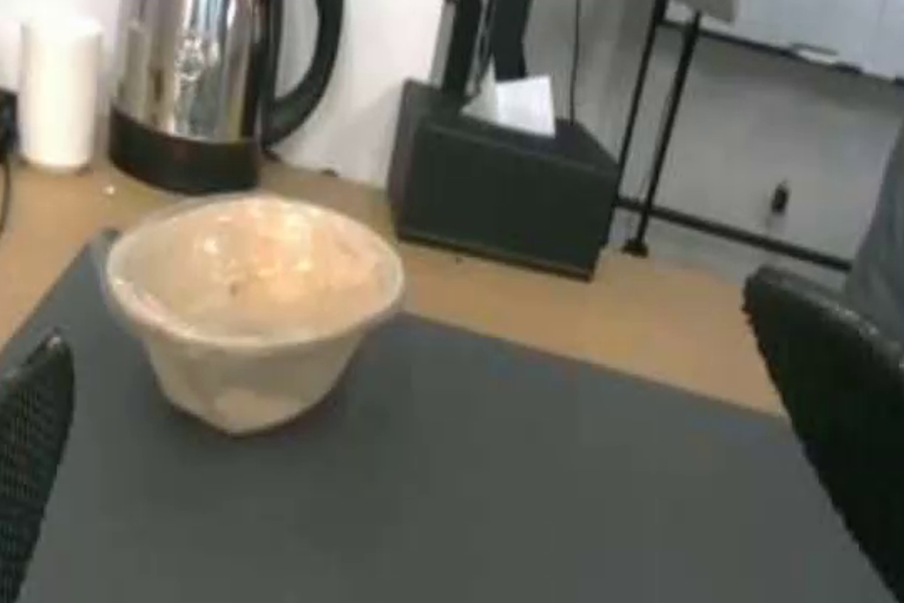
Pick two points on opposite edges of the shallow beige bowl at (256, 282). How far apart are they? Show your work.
Physical size ≈ 13.8 cm
Edges: (207, 201), (323, 394)
Size in the image = √((323 - 207)² + (394 - 201)²) = 225 px
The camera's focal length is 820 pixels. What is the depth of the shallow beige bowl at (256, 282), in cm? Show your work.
Distance = focal length · physical size / size in the image = 820 · 13.8 / 225 = 50.3 cm
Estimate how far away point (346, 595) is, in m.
0.39
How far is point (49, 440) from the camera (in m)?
0.11
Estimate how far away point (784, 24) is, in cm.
261.3
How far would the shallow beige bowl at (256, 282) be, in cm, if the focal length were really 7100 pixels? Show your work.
Distance = focal length · physical size / size in the image = 7100 · 13.8 / 225 = 435.5 cm
